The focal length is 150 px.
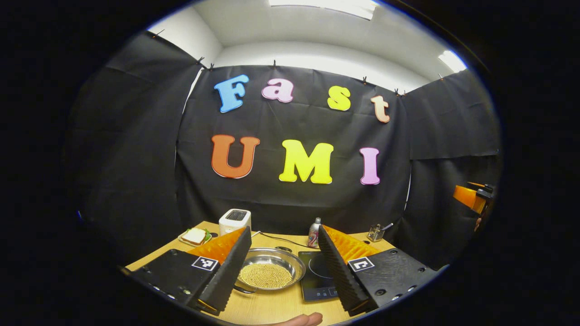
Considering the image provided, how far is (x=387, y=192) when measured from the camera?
2.666 feet

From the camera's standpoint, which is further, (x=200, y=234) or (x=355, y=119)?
(x=355, y=119)

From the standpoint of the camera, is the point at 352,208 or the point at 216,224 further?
the point at 352,208

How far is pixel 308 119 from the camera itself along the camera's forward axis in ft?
2.972

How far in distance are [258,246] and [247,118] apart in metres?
0.839

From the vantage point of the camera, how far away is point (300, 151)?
0.896 meters

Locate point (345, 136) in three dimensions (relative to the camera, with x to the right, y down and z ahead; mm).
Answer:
(393, -224, 925)

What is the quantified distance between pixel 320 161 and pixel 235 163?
53.3 cm

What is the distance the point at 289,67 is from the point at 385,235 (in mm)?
1615

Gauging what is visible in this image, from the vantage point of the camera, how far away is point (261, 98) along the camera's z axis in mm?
879

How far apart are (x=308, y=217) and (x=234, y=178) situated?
542mm

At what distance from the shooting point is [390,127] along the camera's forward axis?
883mm

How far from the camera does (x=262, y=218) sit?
83.6 centimetres

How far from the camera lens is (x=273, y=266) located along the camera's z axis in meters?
0.427

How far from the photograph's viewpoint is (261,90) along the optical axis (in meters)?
0.880

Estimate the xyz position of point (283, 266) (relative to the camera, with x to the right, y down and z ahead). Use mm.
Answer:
(-19, 437, 430)

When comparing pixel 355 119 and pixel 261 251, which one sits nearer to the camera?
pixel 261 251

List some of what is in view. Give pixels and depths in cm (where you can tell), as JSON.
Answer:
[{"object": "shallow round stainless-steel pot", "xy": [270, 270], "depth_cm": 40.3}, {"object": "flat black induction cooktop", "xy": [318, 276]}, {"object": "small can", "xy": [314, 233], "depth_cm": 59.4}, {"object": "plate", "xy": [188, 243], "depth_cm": 42.8}, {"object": "white toaster", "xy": [234, 221], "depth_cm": 55.3}, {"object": "pale wooden worktop", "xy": [267, 308]}]
